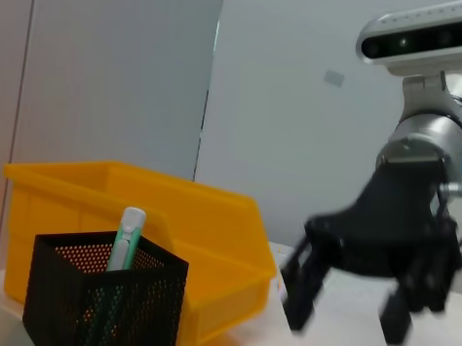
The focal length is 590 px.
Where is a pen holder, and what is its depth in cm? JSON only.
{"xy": [79, 304], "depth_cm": 32.0}
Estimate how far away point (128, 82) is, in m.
0.753
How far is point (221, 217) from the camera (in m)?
0.559
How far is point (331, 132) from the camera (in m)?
0.933
